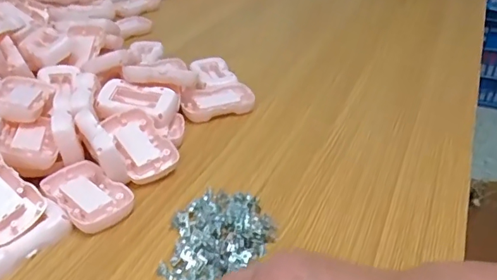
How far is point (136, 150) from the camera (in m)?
0.48
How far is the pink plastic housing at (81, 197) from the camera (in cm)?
44.3
